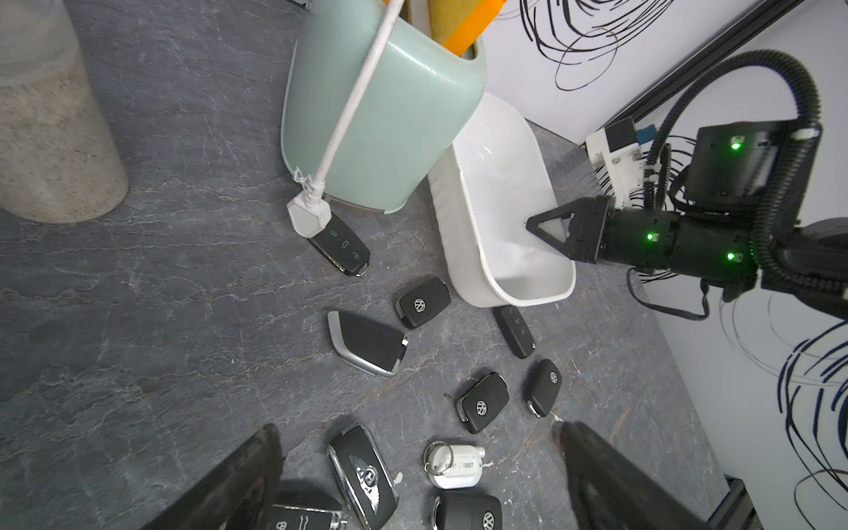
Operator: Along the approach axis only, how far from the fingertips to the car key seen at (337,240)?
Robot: That'd be 19.2 centimeters.
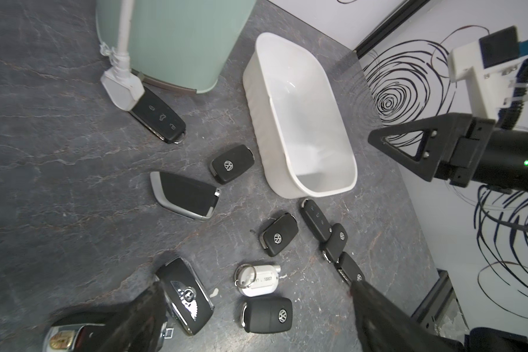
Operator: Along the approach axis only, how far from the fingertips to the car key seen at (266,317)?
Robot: That'd be 7.0 centimeters.
